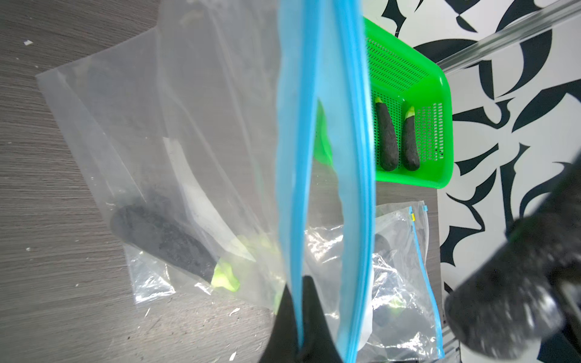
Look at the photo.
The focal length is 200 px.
<question>Need to know if the spot at pixel x=98, y=237 is further from the camera than the spot at pixel x=420, y=19. Yes or no?</question>
<answer>no</answer>
<question>what is distance of the spot at pixel x=459, y=225 to the camera</question>
<answer>60.4 centimetres</answer>
<question>Find the distance between the spot at pixel x=459, y=225 and the spot at pixel x=481, y=147.</question>
<answer>22.0 centimetres</answer>
<question>From the camera's point of view, is the spot at pixel x=428, y=344 or the spot at pixel x=481, y=147 farther away?</question>
<answer>the spot at pixel x=481, y=147</answer>
